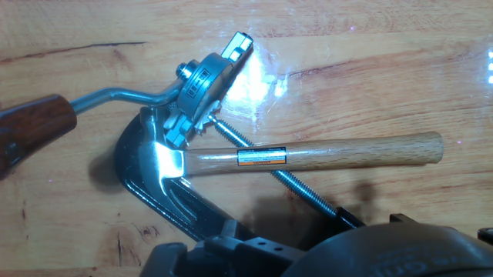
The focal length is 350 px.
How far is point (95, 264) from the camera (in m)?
0.43
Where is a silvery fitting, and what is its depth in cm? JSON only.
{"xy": [199, 85], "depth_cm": 33.3}
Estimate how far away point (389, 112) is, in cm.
42.3
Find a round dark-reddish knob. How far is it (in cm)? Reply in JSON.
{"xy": [31, 126], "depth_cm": 22.3}
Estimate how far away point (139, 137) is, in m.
0.41
